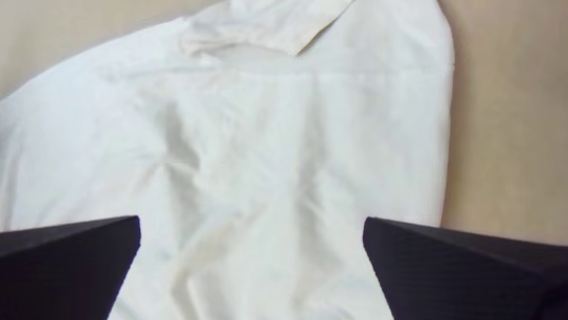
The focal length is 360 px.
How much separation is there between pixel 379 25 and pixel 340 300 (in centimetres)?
18.8

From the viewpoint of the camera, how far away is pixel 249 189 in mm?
259

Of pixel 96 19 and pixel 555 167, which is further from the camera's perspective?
pixel 96 19

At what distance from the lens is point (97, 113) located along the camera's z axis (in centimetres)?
32.3

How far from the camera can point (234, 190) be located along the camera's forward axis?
10.39 inches

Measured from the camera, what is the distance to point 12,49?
414 mm

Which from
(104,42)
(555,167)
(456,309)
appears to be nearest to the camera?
(456,309)

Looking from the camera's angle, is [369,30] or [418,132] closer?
[418,132]

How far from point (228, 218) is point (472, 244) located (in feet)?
0.71

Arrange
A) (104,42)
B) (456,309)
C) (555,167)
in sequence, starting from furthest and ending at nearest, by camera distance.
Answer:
(104,42), (555,167), (456,309)

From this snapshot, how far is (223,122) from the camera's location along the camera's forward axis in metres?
0.27

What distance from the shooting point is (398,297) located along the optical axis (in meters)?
0.09

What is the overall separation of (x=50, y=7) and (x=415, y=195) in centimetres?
48.4

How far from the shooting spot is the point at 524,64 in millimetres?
197

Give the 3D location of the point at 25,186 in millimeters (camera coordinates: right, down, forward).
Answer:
(-330, 41, 375)

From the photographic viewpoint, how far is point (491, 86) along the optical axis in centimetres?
20.7

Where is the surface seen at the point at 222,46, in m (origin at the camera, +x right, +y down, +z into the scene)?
(-0.049, -0.091, 0.277)

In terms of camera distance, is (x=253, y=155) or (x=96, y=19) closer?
(x=253, y=155)

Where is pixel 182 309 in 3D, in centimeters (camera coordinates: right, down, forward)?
(-8.5, 13.0, 28.3)

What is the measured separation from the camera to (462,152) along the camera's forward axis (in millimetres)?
213

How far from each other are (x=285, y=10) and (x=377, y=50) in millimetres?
80

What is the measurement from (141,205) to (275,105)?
0.486 ft

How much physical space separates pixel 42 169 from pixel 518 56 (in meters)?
0.48
